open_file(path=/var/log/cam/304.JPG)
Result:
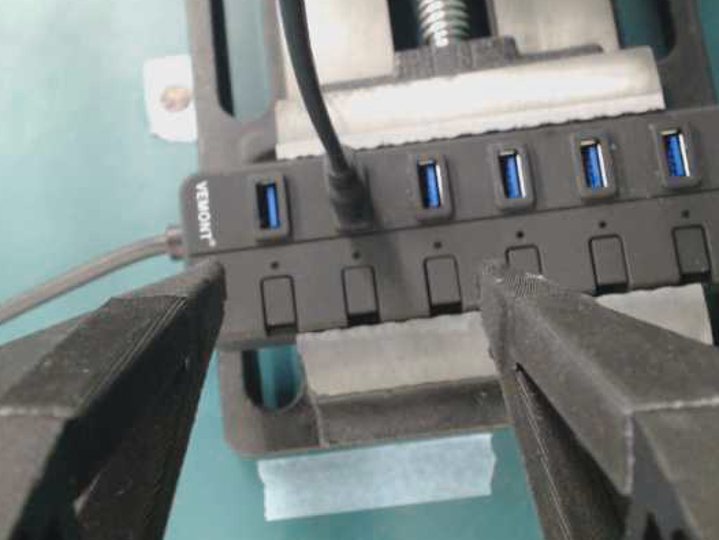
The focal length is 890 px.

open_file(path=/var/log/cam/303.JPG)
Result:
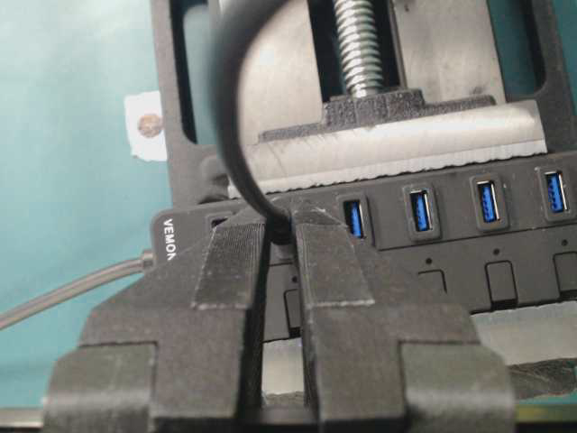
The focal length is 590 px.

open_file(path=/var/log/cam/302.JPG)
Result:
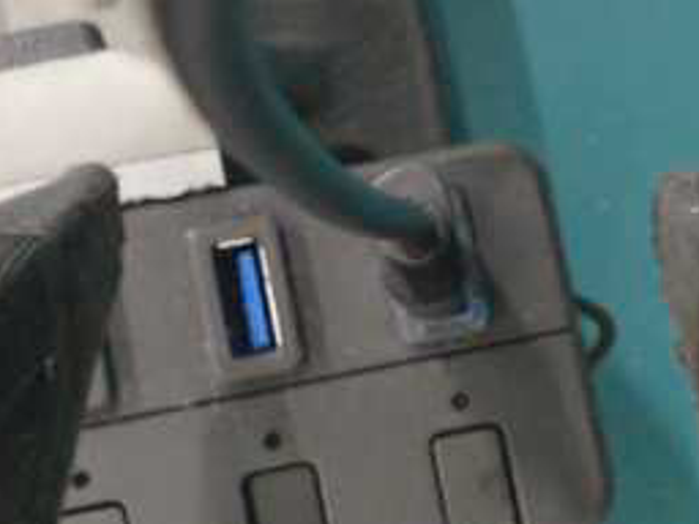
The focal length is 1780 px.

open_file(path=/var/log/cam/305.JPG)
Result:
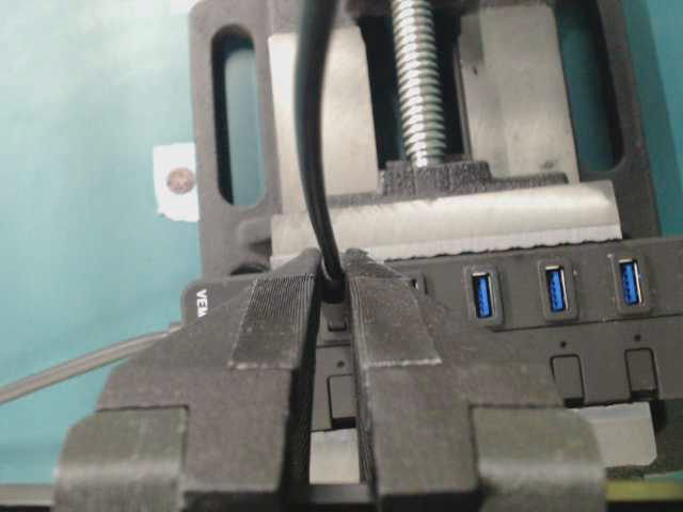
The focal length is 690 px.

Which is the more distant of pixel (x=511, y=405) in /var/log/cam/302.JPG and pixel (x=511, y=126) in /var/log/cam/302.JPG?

Pixel (x=511, y=126) in /var/log/cam/302.JPG

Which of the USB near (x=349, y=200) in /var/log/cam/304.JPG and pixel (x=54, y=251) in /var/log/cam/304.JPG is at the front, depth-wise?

The USB near (x=349, y=200) in /var/log/cam/304.JPG

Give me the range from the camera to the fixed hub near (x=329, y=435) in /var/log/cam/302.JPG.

Approx. 7.5 in

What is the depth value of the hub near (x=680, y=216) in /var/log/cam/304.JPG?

Approx. 8.7 in

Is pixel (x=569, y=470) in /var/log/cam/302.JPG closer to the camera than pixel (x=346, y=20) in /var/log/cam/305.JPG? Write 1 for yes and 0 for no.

1

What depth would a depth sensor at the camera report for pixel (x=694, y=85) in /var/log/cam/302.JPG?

Approx. 9.9 in

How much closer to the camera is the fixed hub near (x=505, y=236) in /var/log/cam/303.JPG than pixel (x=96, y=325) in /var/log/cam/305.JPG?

3.0 in

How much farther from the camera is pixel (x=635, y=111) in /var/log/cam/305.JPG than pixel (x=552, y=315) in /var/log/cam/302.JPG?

2.2 in

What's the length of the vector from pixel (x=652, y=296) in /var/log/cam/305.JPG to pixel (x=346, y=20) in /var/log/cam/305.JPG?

Approx. 5.3 in

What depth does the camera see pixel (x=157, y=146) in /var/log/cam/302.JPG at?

Approx. 7.6 in

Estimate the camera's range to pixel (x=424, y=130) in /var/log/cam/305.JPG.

Approx. 8.5 in

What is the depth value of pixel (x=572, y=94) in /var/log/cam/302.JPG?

Approx. 9.9 in

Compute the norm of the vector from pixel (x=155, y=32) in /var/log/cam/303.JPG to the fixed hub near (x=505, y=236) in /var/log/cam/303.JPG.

Approx. 6.4 in

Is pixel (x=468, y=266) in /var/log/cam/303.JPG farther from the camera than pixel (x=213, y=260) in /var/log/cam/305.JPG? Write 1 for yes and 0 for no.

0

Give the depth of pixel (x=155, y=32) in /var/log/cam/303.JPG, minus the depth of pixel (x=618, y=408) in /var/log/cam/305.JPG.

2.3 in

